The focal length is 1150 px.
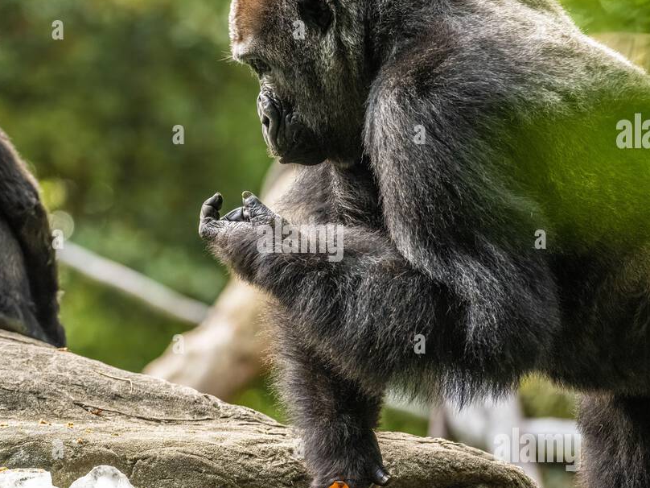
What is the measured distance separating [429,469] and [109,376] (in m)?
1.80

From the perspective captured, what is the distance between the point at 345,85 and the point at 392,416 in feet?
35.6

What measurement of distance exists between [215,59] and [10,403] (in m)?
12.1

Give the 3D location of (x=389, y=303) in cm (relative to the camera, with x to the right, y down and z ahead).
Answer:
(23, 21, 406)

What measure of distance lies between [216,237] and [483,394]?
114 centimetres

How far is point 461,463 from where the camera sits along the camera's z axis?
522 cm

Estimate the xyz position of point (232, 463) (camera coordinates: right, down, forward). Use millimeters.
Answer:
(-406, 967, 5044)

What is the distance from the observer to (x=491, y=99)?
412 centimetres

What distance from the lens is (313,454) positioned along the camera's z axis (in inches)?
180

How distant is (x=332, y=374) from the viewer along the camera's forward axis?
14.8 ft

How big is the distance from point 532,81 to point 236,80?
1400cm

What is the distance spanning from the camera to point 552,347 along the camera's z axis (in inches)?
169

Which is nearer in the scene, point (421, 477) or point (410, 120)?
point (410, 120)

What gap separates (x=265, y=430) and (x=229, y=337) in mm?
5707

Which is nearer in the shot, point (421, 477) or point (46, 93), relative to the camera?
point (421, 477)

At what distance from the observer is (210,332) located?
1154 centimetres

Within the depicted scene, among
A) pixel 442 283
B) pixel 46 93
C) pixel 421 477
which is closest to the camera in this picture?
pixel 442 283

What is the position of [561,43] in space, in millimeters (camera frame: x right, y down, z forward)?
(900, -762, 4420)

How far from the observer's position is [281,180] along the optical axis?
38.8 feet

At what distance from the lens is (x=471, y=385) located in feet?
13.5

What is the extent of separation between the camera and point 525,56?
4.26 m

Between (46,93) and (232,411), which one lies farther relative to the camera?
(46,93)

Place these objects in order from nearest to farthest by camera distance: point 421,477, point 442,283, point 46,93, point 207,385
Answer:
point 442,283 → point 421,477 → point 207,385 → point 46,93
